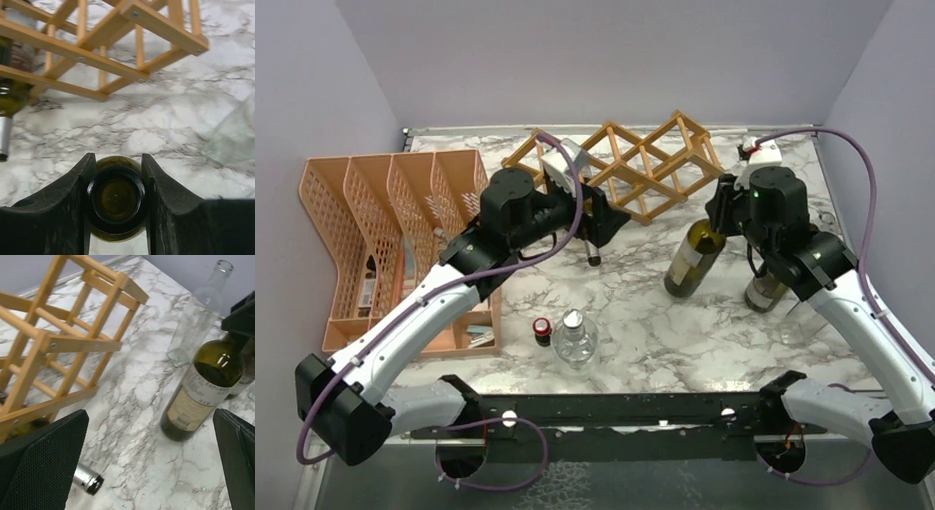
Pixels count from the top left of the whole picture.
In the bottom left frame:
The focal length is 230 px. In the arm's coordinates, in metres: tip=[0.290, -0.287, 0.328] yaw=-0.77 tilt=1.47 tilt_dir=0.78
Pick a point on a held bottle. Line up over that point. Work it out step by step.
Held bottle: pixel (203, 390)
Where the gripper would land: (113, 493)
Gap right in the picture ~ 0.098 m
Gap up in the picture ~ 0.106 m
Picture right, in the arm's axes = (cos(yaw), sin(yaw)) = (cos(-0.77), sin(-0.77)) = (0.718, -0.696)
Picture up, in the arm's axes = (-sin(yaw), cos(yaw)) = (0.696, 0.718)
Move = gap right * picture right + gap up * picture up = 0.098 * (0.718, -0.696) + 0.106 * (0.696, 0.718) = (0.144, 0.008) m
Target = tip + move = (0.290, -0.287) + (0.144, 0.008) = (0.434, -0.279) m
Length of the move = sqrt(0.144**2 + 0.008**2) = 0.144 m
Lined up already (within 0.02 m)? 0.144 >= 0.02, so no
